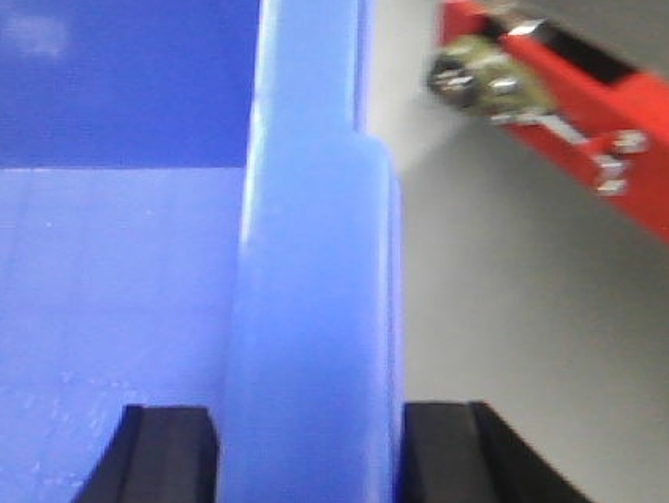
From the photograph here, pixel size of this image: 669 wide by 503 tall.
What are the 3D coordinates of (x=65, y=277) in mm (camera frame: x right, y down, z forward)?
(-103, 10, 294)

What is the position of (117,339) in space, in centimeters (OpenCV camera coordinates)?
(-7.9, 3.2, 28.3)

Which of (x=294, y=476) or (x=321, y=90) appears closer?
(x=294, y=476)

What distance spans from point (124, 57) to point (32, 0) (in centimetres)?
3.5

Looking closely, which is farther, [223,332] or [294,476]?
[223,332]

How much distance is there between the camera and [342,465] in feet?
0.32

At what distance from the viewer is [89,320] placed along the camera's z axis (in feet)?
0.94

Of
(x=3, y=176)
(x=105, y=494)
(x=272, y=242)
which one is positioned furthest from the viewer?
(x=3, y=176)

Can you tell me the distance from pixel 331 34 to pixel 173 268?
0.18 metres

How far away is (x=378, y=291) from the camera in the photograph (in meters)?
0.11

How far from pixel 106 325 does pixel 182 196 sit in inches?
2.37

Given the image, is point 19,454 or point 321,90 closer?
point 321,90

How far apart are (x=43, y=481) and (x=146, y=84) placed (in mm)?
141

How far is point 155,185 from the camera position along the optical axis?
1.031ft

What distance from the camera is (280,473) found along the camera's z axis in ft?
0.32

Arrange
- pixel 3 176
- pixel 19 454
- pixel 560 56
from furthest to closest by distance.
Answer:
pixel 560 56
pixel 3 176
pixel 19 454

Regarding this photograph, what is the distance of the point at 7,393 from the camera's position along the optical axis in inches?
10.79

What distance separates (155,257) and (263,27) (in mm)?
181

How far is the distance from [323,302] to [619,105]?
497 millimetres

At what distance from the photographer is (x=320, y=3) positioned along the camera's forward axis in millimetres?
131

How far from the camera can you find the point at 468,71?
614 millimetres

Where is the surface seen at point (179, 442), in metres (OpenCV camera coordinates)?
(-0.020, 0.024, 0.100)

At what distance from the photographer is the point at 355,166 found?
118 millimetres
